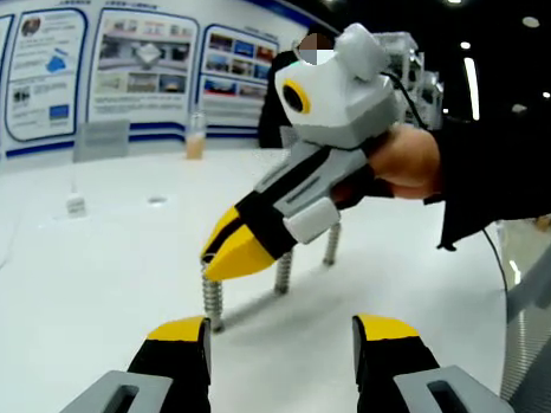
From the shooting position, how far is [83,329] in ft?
0.506

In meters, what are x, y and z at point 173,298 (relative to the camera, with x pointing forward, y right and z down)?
(0.225, -0.103, 0.093)

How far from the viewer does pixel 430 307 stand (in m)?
0.235

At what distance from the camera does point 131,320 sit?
185mm

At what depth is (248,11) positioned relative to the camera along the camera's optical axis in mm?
2088

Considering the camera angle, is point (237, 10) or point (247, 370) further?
point (237, 10)

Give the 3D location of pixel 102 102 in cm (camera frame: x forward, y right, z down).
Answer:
(154.9, -141.1, -83.5)

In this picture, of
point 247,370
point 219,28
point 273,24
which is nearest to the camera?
point 247,370

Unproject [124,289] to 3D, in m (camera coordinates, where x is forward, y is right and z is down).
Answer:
(0.220, -0.159, 0.088)

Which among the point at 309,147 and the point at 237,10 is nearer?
the point at 309,147

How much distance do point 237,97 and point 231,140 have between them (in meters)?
0.465

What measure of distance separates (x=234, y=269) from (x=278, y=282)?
0.349 feet

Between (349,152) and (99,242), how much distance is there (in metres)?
0.342

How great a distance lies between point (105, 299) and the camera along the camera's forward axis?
19.8 cm

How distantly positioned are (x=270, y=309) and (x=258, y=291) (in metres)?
0.030

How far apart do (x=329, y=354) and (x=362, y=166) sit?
0.153 metres

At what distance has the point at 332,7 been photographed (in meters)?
2.812

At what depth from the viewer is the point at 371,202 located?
1.986ft

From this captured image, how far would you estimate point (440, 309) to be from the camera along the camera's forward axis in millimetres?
229

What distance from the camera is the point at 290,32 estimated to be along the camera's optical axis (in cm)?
255.6

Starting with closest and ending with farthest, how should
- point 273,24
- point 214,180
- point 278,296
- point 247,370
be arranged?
point 247,370
point 278,296
point 214,180
point 273,24

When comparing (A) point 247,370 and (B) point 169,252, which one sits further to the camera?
(B) point 169,252

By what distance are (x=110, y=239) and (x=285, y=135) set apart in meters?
1.413
